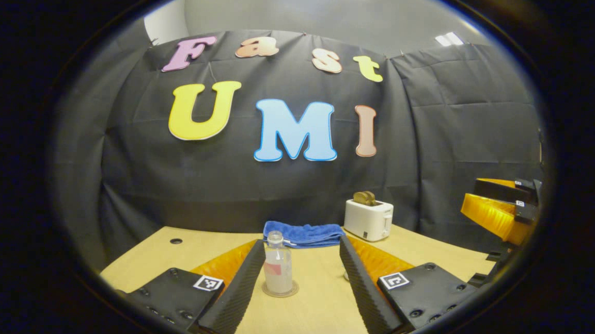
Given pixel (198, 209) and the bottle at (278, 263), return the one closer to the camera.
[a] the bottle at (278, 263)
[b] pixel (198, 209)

[a] the bottle at (278, 263)

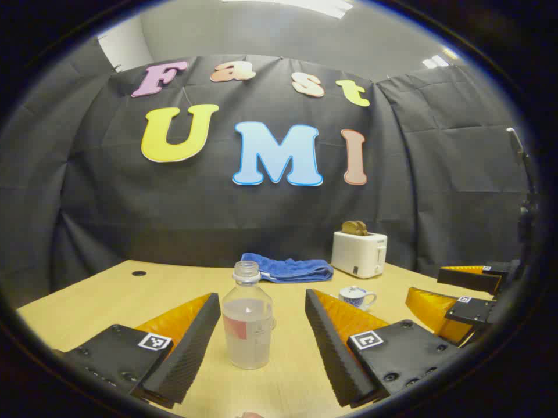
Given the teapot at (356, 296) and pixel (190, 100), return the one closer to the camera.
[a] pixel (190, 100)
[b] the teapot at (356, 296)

[b] the teapot at (356, 296)

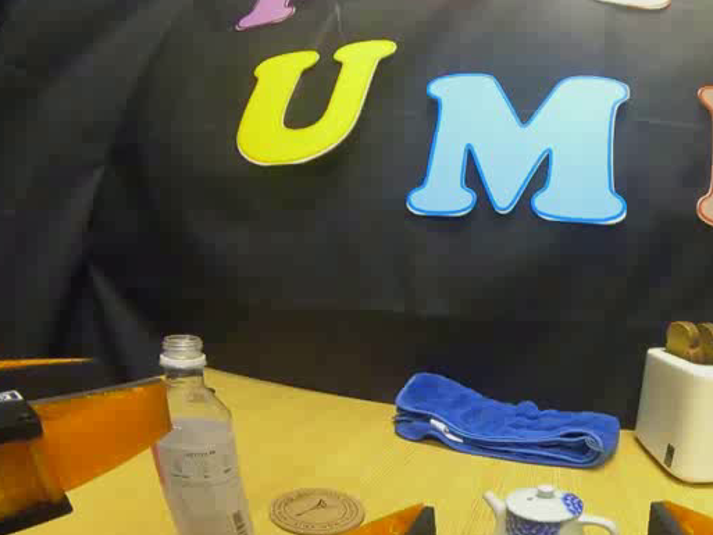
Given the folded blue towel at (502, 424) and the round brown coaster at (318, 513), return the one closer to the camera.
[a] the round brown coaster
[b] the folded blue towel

[a] the round brown coaster

